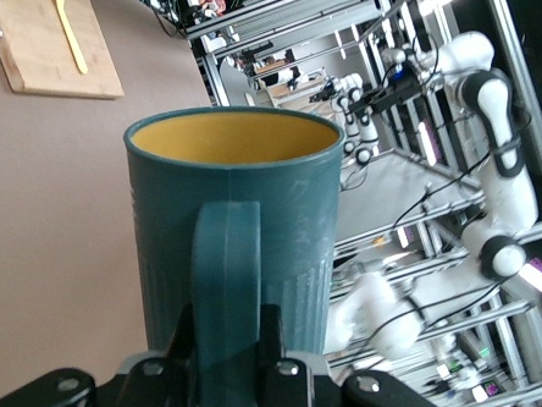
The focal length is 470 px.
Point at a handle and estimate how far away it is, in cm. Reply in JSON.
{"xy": [225, 257], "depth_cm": 11.9}
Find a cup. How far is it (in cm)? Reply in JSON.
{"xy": [236, 186], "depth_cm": 13.5}
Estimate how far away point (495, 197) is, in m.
1.144
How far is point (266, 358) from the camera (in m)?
0.124
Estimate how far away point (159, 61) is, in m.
1.288
